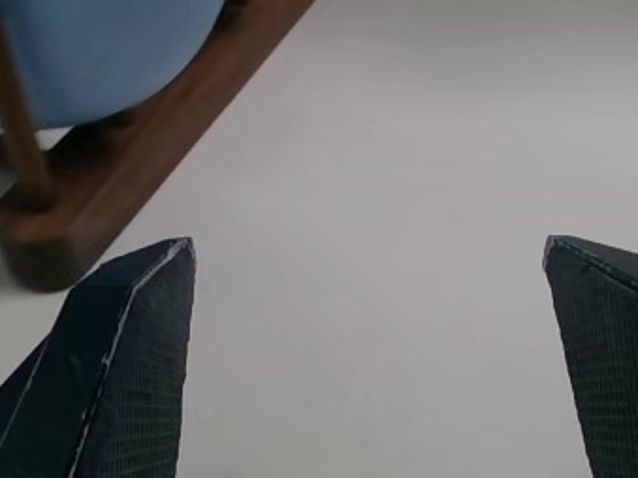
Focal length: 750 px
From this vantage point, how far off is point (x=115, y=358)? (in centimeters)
7.0 centimeters
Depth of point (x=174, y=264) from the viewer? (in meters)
0.093 meters
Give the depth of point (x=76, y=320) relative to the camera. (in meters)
0.073 meters
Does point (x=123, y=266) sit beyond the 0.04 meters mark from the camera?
Yes
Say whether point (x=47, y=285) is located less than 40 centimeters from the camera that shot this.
Yes
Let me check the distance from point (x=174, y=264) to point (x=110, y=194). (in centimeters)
12.2 centimeters
